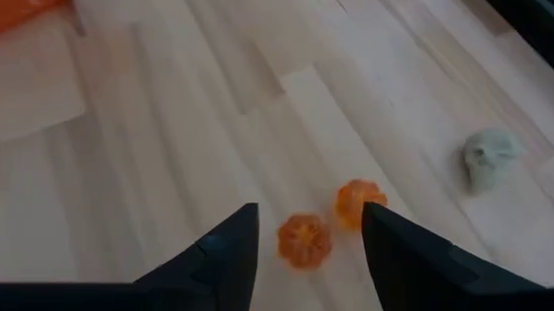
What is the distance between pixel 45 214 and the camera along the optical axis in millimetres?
142

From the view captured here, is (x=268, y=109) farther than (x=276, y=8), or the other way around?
(x=276, y=8)

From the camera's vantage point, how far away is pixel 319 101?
17.6 cm

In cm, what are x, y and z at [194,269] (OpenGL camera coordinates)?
(-1.6, -2.2, -6.3)

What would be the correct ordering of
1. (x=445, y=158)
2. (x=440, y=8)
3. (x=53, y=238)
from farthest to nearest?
(x=440, y=8), (x=445, y=158), (x=53, y=238)

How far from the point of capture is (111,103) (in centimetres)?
16.8

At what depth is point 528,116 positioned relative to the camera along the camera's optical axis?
17.9 cm

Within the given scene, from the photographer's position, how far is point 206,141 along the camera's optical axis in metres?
0.162

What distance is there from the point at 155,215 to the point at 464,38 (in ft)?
0.668

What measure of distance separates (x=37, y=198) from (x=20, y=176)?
0.015m

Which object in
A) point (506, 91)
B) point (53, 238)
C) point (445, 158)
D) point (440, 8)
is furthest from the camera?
point (440, 8)

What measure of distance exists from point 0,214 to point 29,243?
20mm

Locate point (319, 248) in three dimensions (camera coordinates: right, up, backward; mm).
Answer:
(18, -38, -134)

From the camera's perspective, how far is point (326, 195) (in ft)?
0.503

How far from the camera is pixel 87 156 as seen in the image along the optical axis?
155mm

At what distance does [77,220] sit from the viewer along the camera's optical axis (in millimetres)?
142

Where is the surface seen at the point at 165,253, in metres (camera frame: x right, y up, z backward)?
(-0.047, -0.041, -0.138)

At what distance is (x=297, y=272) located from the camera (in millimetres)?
138

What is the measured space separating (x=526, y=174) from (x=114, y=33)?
234 millimetres

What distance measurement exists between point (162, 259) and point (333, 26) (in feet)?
0.522

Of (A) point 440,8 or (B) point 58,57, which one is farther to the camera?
(A) point 440,8

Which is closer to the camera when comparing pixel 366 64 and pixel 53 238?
pixel 53 238

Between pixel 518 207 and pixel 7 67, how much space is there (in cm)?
26.9
